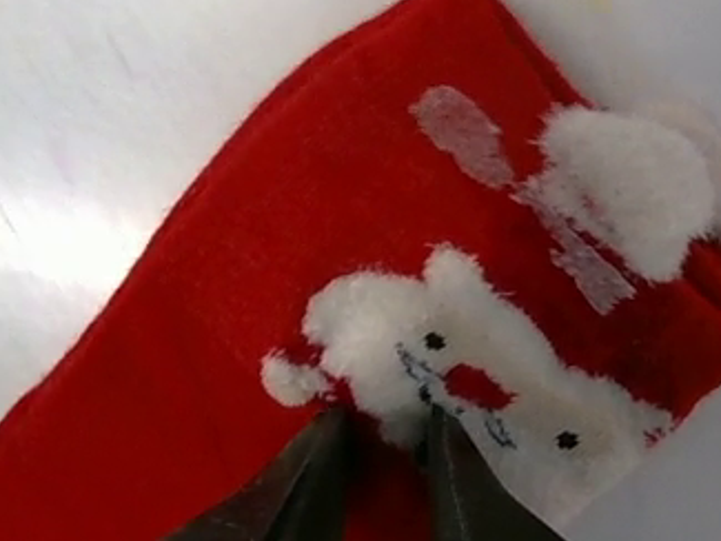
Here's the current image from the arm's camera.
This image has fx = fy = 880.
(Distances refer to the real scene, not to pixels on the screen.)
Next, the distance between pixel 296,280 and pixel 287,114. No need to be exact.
3 cm

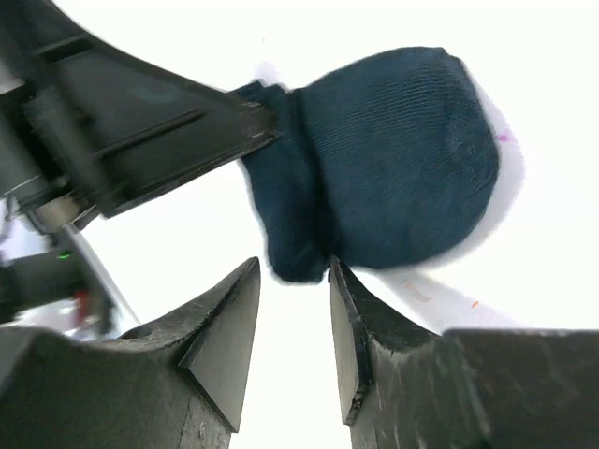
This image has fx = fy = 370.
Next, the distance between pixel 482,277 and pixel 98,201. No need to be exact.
14 cm

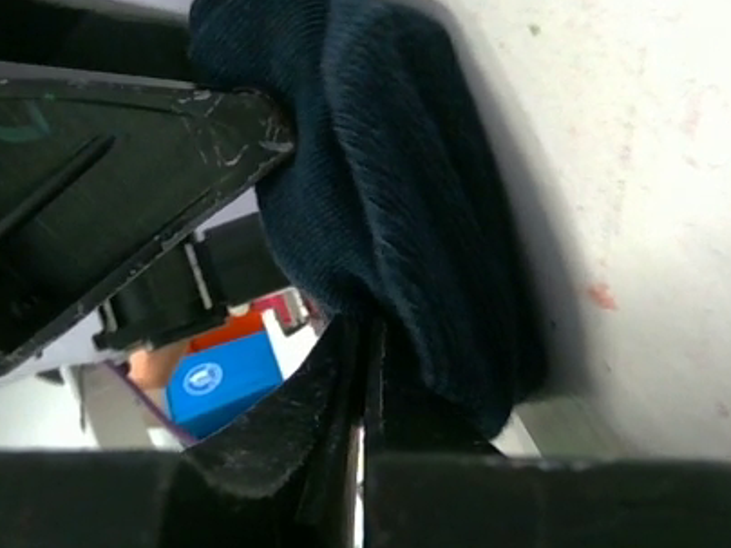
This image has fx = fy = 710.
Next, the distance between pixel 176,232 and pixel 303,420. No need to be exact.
7 cm

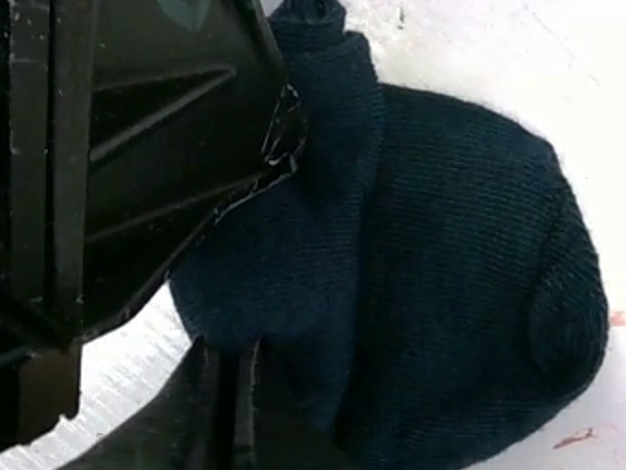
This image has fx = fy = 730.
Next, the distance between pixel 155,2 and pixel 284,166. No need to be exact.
5 cm

